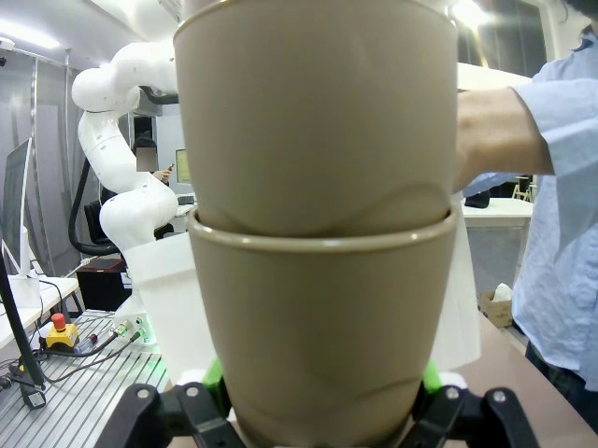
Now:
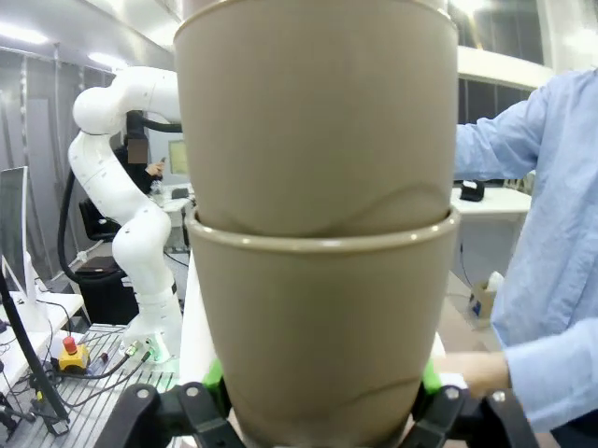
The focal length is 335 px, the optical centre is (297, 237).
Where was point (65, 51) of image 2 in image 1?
[76, 59]
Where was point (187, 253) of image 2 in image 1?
hidden
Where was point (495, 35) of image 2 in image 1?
[500, 49]
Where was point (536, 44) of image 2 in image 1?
[541, 58]
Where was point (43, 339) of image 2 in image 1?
[32, 314]
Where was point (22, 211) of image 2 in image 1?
[23, 182]
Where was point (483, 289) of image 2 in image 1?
[489, 300]
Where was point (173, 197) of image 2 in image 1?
[179, 203]
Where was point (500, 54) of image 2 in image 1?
[505, 71]
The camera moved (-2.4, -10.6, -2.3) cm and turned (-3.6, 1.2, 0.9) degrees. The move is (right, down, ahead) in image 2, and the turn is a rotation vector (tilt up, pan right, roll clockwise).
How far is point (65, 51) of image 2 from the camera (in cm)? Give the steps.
Match in image 1: (76, 59)
Lens distortion: too large to triangulate
Depth ≈ 283.3 cm
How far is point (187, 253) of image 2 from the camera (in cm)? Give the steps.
Match in image 1: hidden, so can't triangulate
Depth ≈ 249.6 cm
